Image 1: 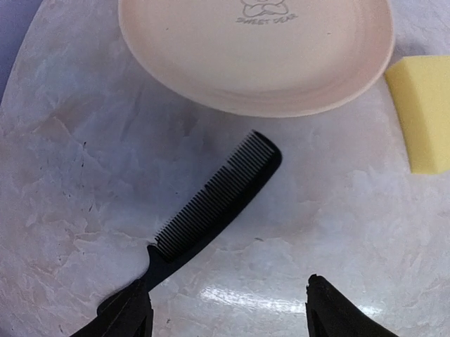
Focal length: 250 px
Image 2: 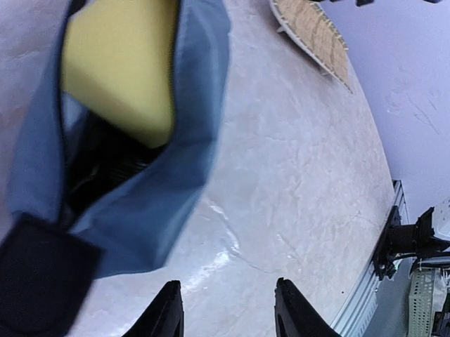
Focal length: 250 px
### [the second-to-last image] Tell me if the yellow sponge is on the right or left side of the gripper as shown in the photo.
right

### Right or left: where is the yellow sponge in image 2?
left

